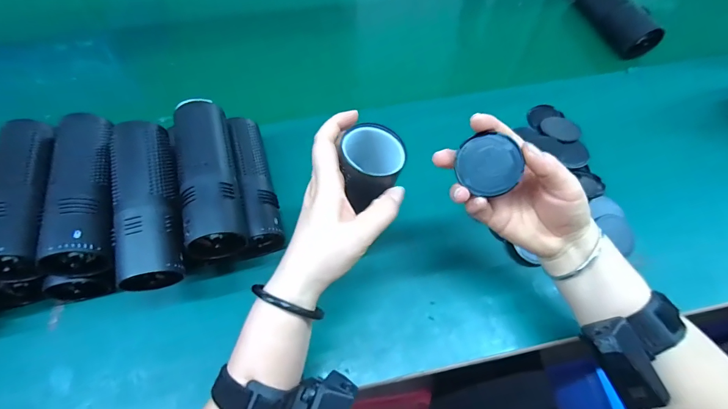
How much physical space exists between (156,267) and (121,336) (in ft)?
0.386

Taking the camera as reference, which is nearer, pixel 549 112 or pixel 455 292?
pixel 455 292

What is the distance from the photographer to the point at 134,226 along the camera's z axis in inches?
13.12

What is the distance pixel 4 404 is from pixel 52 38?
213.9cm

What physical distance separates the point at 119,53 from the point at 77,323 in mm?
2086

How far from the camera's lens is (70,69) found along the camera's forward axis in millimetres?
1894

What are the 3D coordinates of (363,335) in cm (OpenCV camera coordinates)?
(-0.1, 13.7, 39.1)

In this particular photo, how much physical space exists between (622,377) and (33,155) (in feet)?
1.869

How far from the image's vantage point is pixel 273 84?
2391 millimetres

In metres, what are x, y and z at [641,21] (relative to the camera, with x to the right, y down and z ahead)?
(0.426, -0.281, 0.574)

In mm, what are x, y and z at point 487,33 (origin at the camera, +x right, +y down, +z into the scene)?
(605, -839, 1839)

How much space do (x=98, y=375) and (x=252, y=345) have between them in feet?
0.685

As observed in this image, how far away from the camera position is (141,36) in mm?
2005

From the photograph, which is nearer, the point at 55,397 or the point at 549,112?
the point at 55,397

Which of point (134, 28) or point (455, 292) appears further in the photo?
point (134, 28)

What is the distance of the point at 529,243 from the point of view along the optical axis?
0.321m

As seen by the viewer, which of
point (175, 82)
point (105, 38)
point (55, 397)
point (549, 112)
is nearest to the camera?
point (55, 397)

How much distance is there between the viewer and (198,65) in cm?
226.3

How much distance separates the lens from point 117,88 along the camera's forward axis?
2.043 metres

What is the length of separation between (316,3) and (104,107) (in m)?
1.291

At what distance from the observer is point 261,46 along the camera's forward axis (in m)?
2.295

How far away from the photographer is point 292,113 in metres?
2.491

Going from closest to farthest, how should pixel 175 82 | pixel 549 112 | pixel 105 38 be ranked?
pixel 549 112 < pixel 105 38 < pixel 175 82
